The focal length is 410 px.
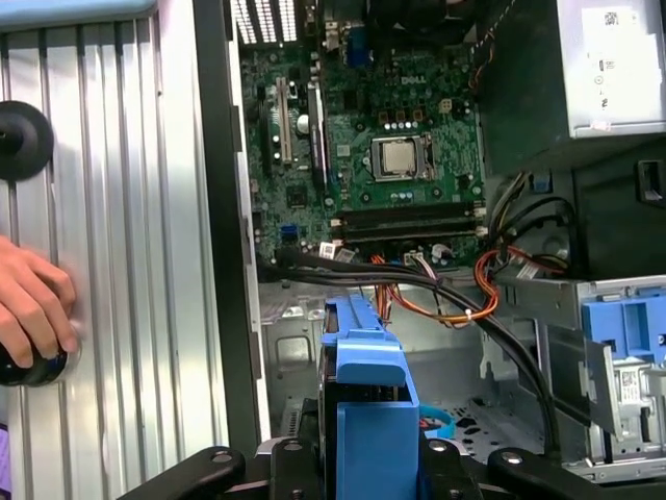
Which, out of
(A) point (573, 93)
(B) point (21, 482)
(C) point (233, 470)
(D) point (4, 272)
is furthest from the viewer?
(B) point (21, 482)

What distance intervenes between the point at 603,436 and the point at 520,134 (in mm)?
250

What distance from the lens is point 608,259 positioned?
40.3cm

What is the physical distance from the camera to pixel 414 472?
0.341 ft

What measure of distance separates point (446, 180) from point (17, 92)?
0.47m

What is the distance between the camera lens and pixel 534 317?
35.3 centimetres

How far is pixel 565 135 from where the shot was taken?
0.30 metres

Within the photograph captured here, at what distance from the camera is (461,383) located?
44.7 centimetres

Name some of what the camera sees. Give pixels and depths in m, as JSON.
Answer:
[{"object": "bare metal bay floor", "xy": [468, 400], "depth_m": 0.444}, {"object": "disk", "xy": [369, 400], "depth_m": 0.109}]

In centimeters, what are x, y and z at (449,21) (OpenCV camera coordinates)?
(10.0, -20.2, 35.2)

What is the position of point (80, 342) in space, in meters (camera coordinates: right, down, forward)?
(-0.267, 0.092, 0.431)

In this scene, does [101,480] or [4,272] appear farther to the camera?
[101,480]

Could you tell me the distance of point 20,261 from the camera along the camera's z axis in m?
0.40

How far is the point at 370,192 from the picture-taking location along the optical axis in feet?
1.41

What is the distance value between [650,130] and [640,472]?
24.3 centimetres

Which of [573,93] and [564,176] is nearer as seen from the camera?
[573,93]

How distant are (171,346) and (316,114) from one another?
0.28 meters

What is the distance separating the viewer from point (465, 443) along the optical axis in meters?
0.36
